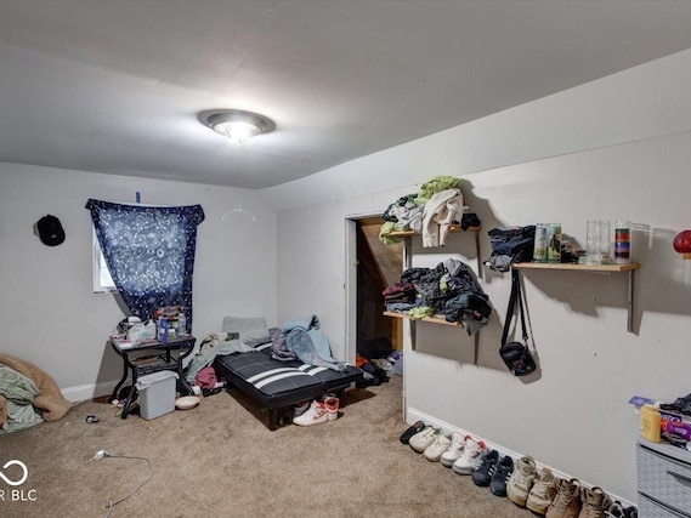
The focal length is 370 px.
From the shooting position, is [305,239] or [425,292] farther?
[305,239]

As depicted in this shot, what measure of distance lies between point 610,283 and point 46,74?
3.13 meters

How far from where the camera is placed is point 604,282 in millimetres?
2130

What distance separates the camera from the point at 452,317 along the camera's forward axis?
101 inches

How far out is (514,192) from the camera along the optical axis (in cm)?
249

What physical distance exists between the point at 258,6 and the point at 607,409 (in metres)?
2.63

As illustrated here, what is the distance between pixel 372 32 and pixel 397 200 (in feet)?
5.71

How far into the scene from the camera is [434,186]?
272cm

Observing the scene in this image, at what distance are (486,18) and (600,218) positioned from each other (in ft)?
4.39

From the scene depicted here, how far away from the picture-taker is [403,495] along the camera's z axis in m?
2.26

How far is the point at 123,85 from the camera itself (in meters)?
1.87

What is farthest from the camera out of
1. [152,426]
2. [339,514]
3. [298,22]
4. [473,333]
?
[152,426]

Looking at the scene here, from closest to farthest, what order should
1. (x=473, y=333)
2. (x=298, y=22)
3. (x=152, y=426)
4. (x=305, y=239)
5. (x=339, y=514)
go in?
(x=298, y=22), (x=339, y=514), (x=473, y=333), (x=152, y=426), (x=305, y=239)

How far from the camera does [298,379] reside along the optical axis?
3.28m

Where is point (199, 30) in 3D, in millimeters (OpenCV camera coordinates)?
(-579, -905, 1435)

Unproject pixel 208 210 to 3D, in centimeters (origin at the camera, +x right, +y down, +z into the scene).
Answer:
(-171, -60, 451)

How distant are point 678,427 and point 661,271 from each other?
0.74 metres

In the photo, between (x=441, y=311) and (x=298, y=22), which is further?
(x=441, y=311)

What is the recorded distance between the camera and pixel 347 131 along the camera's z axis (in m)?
2.63

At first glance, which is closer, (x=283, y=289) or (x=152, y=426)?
(x=152, y=426)

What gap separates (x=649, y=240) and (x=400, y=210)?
5.05 ft

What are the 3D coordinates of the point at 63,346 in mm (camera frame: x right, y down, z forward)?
(-2848, 883, 3596)

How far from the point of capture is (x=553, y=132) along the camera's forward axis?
2186 millimetres
